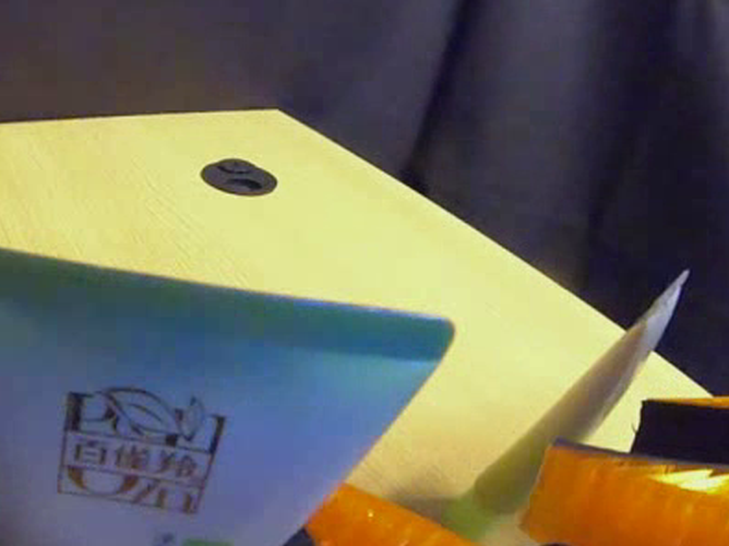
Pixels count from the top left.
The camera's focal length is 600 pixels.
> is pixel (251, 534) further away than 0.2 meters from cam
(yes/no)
No
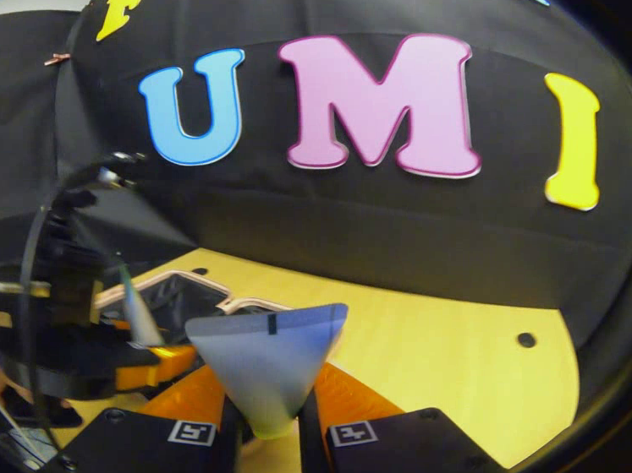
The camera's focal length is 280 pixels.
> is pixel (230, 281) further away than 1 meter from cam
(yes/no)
No
